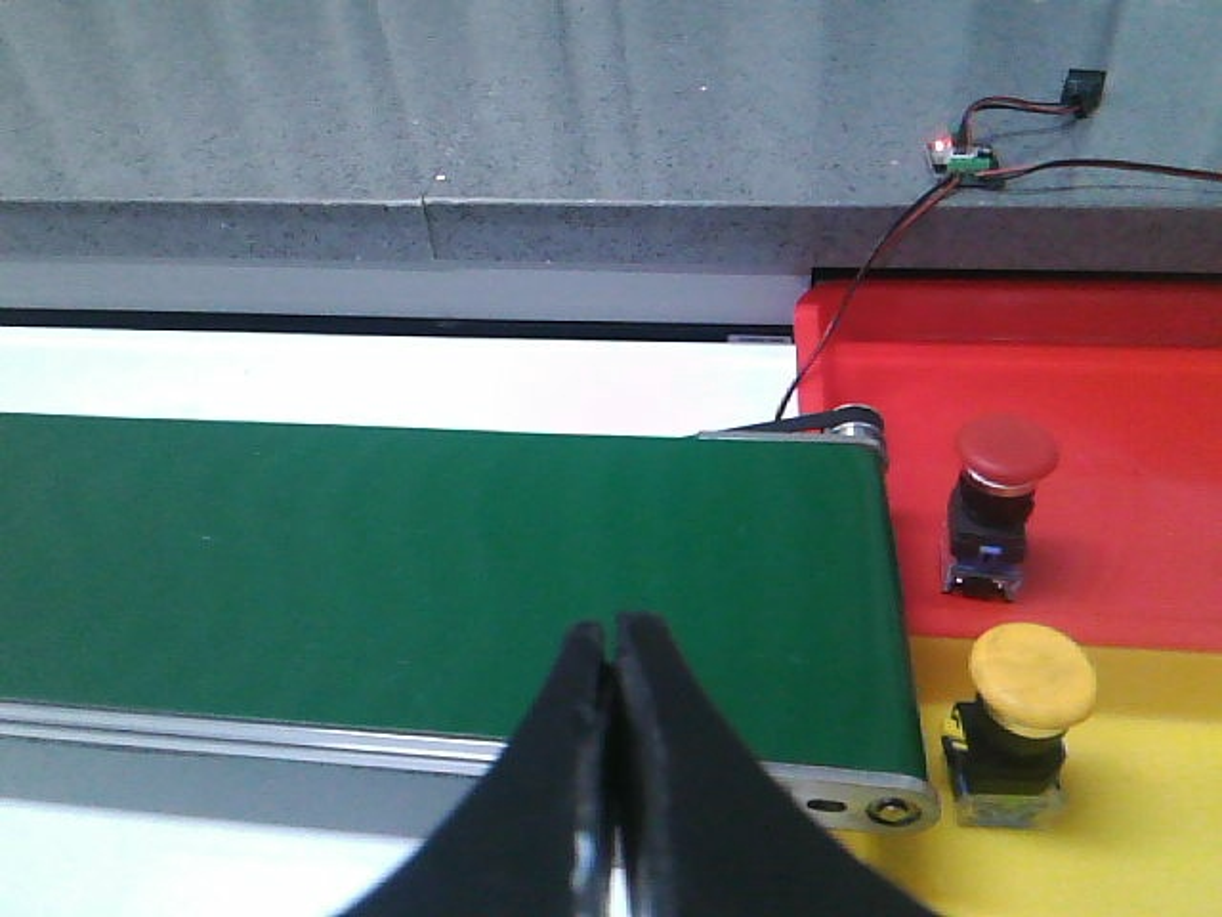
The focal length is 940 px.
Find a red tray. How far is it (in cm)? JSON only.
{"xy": [1110, 362], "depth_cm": 53.1}
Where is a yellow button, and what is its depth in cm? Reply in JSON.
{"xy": [1033, 677], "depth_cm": 29.5}
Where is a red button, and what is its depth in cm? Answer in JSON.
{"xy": [1007, 449], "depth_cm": 37.4}
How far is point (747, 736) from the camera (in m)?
0.296
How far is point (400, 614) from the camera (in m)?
0.341
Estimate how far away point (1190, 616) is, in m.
0.398
